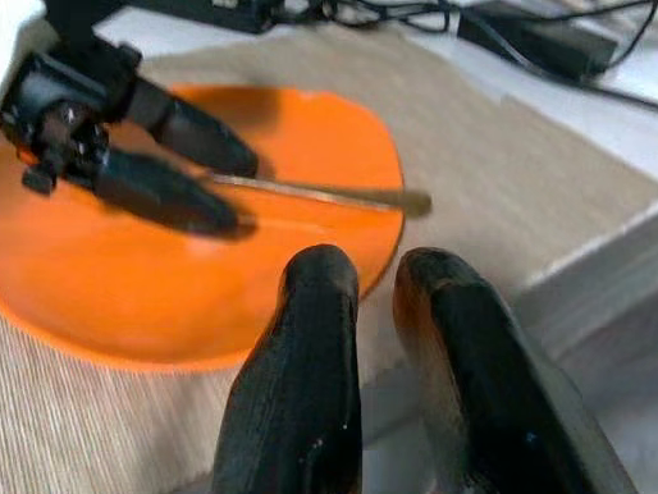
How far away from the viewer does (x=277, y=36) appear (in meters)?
0.46

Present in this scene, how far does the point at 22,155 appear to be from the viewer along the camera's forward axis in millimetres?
223

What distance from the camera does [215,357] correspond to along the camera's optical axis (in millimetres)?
194

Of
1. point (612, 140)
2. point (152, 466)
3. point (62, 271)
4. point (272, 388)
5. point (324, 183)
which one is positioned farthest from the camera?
point (612, 140)

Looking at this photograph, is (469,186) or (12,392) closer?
(12,392)

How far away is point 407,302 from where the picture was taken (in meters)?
0.10

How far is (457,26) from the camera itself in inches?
19.82

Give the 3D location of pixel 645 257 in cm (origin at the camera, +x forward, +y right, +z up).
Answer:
(27.0, 17.0, -0.6)

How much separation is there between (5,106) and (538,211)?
26.9 centimetres

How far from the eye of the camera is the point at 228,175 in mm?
279

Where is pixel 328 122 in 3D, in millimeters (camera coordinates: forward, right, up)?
(327, -1, 81)

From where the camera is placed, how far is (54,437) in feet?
0.59

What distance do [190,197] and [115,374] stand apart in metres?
0.08

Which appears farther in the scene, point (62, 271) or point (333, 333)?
point (62, 271)

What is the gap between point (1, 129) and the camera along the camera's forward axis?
8.29 inches

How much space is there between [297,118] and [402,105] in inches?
3.49

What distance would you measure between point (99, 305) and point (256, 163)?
11.6cm

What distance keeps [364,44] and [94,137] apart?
304 mm

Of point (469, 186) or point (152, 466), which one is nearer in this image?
point (152, 466)

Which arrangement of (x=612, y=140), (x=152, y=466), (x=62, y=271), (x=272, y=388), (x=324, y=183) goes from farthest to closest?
(x=612, y=140) > (x=324, y=183) > (x=62, y=271) > (x=152, y=466) > (x=272, y=388)

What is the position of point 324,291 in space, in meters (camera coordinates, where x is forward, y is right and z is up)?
(0.076, -0.001, -0.006)

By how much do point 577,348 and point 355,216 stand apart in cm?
12.3

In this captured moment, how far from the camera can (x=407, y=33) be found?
1.595 ft
